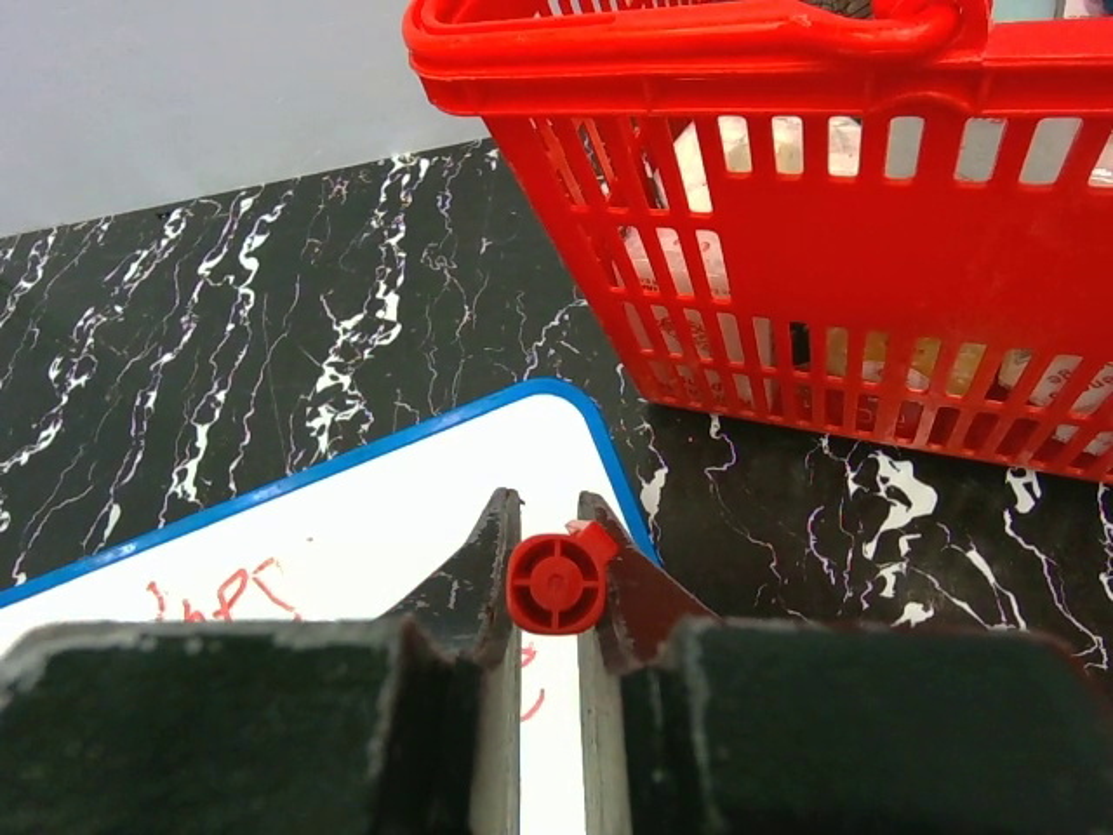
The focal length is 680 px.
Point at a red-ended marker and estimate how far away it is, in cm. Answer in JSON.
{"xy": [559, 569], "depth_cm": 9.6}
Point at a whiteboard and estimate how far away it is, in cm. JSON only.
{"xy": [331, 543], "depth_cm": 24.3}
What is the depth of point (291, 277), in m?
0.550
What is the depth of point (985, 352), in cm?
25.0
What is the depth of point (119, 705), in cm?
3.2
